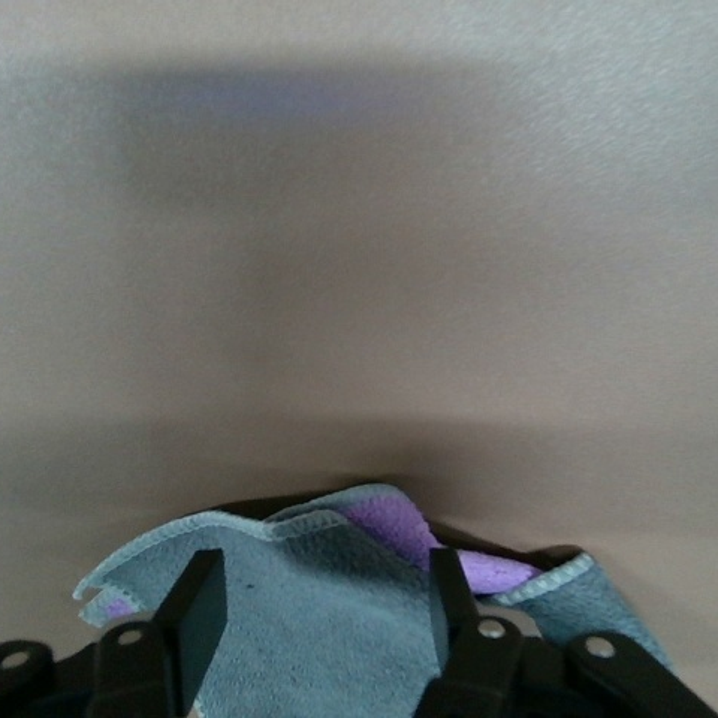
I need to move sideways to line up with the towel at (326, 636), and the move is 2 mm to the left.
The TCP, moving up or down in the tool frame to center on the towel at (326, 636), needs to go 34 mm down.
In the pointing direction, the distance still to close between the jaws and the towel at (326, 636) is 22 mm.
